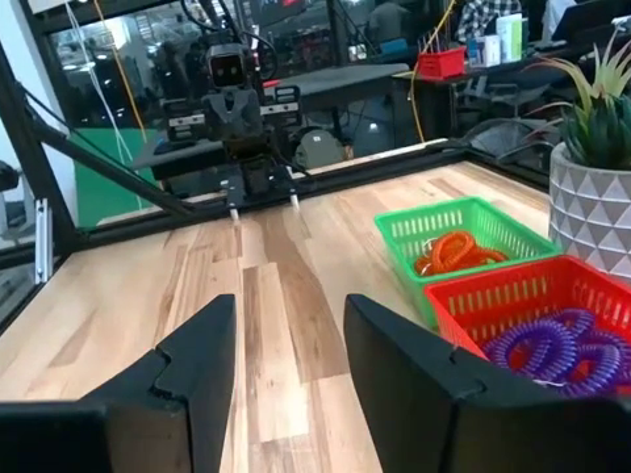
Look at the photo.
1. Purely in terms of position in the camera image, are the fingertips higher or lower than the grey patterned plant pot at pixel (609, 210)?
Lower.
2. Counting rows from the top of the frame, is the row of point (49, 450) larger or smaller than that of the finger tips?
Larger.
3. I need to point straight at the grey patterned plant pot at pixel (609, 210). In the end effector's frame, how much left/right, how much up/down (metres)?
0.221 m right, 0.024 m down.
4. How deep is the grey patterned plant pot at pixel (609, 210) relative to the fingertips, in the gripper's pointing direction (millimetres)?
Around 168 mm.
